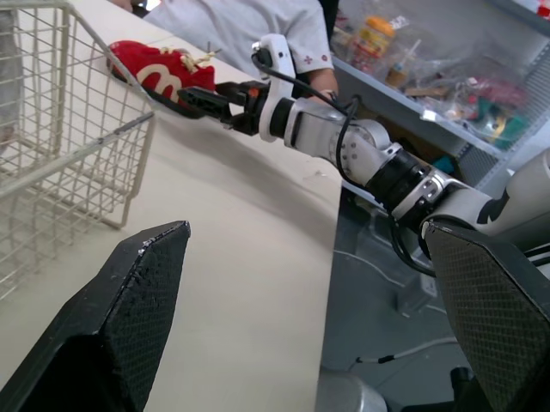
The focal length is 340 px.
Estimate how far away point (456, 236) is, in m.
0.086
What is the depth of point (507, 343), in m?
0.067
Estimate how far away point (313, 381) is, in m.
0.246
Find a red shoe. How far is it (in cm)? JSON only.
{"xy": [163, 70], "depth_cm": 42.6}
